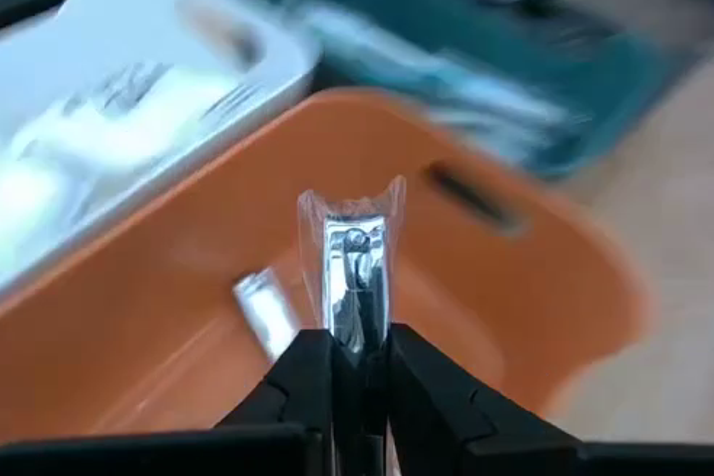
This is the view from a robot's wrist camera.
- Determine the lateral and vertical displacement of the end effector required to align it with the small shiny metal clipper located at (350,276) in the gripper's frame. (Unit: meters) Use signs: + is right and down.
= (-0.003, -0.019)
